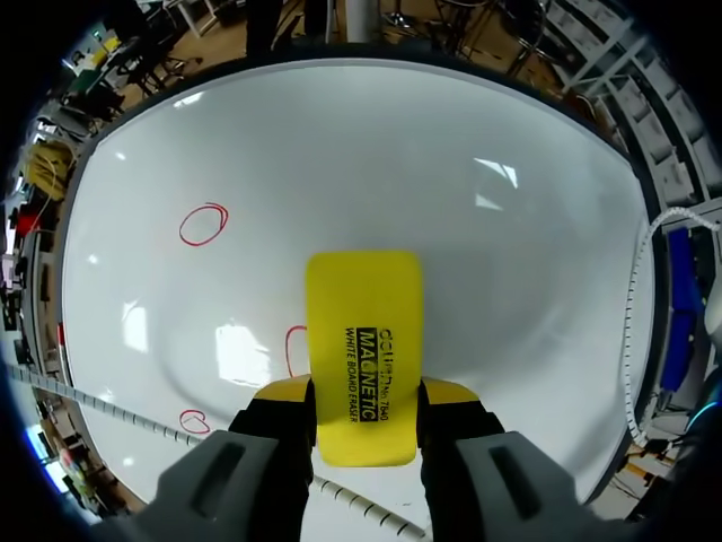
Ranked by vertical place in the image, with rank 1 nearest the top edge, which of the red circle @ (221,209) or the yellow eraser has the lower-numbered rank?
The red circle
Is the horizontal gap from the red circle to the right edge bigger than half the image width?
Yes
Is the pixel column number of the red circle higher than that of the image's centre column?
No
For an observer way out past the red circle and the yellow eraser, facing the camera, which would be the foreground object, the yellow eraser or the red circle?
The red circle
